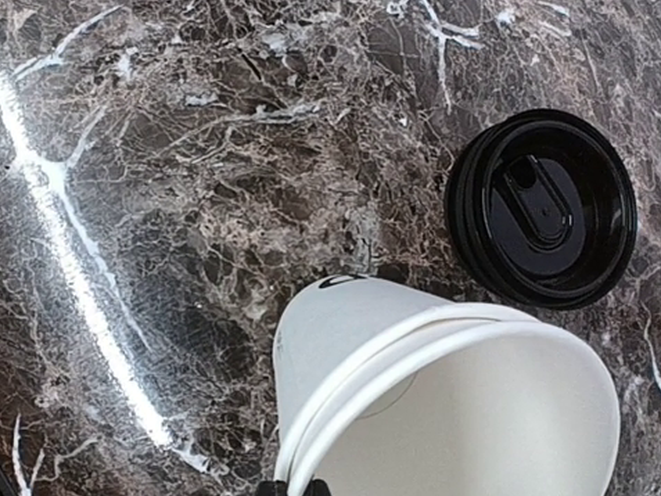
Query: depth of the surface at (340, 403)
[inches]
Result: 3.4 in from the camera.
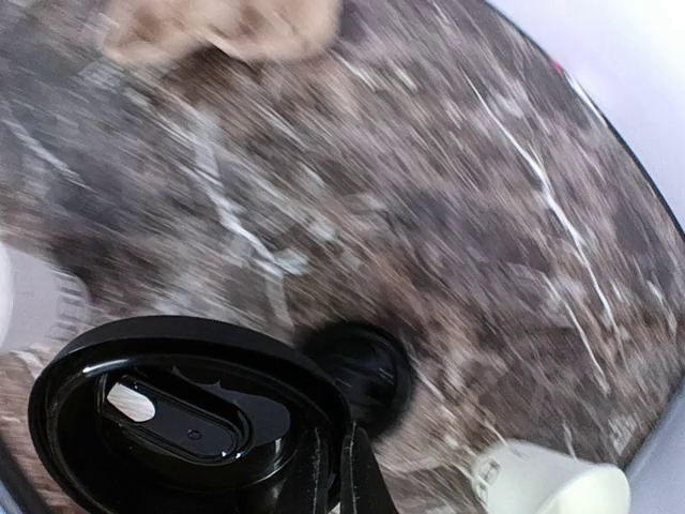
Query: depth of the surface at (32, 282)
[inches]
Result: 7.7 in from the camera.
